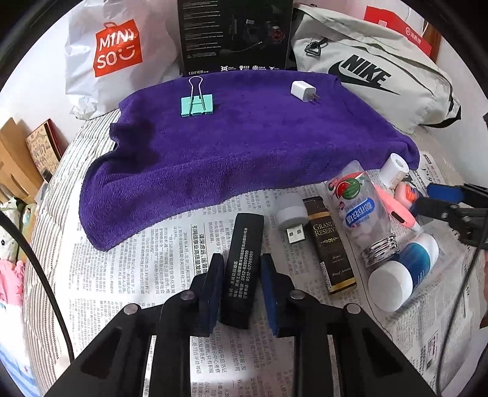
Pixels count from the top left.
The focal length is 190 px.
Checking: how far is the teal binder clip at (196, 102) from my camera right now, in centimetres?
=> 20.5cm
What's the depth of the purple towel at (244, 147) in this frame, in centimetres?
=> 17.9cm
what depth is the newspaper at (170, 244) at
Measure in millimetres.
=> 132mm
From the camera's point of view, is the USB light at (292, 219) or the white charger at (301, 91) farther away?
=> the white charger
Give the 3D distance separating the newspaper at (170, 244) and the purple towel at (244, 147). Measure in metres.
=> 0.115m
